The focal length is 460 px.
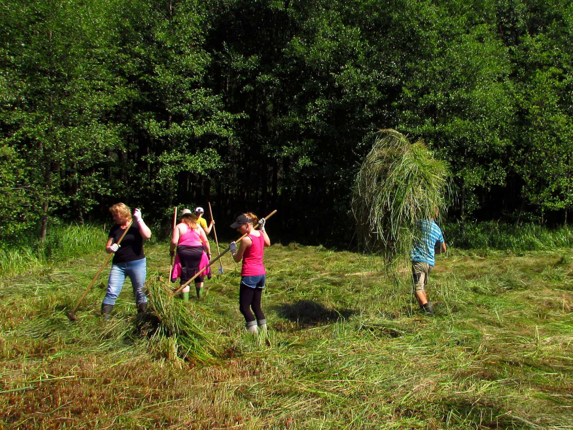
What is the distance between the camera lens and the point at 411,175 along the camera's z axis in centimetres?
564

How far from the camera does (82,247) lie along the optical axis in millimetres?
11757

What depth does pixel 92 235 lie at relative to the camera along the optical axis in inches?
496

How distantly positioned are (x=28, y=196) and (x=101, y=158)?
10.4 ft

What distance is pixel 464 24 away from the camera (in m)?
13.7

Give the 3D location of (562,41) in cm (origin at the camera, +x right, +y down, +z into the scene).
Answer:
(873, -549, 1463)

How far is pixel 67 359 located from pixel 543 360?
15.6 ft

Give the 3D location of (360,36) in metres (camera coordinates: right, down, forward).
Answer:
(2.42, -5.84, 15.13)

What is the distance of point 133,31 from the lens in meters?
15.1

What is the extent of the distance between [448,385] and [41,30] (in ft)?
38.6

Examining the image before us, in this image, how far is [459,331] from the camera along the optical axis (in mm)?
5294

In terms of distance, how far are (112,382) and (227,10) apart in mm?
16974

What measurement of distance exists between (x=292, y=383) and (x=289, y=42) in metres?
14.0

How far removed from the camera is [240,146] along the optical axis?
60.1ft

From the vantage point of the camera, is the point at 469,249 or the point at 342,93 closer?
the point at 469,249

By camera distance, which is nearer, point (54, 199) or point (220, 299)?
point (220, 299)

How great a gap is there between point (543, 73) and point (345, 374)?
12.7m

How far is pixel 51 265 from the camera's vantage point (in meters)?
10.3

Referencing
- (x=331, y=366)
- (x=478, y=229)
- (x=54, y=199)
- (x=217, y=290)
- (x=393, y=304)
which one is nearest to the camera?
(x=331, y=366)

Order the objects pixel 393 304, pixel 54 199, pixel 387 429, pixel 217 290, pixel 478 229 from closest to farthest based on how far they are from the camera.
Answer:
pixel 387 429 < pixel 393 304 < pixel 217 290 < pixel 54 199 < pixel 478 229

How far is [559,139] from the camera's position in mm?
12700

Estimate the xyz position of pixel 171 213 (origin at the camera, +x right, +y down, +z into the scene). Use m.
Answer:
(-3.71, -0.06, 14.98)

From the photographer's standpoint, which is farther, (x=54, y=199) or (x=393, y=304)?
(x=54, y=199)
